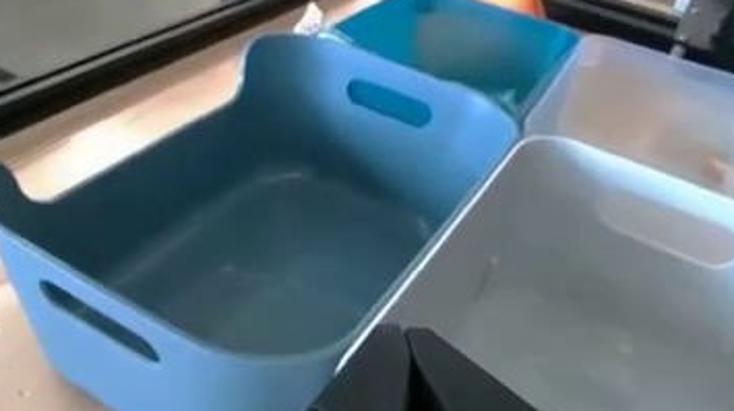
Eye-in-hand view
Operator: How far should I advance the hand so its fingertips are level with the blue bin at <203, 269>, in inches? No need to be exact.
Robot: 8 in
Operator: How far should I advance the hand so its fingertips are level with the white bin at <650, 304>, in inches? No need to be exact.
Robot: 7 in
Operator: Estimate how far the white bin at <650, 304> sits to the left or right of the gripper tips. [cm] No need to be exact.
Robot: 13 cm to the right
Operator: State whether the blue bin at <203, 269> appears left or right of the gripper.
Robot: Left
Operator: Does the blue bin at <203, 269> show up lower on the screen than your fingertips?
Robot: No
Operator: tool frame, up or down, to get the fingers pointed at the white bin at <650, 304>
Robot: Down
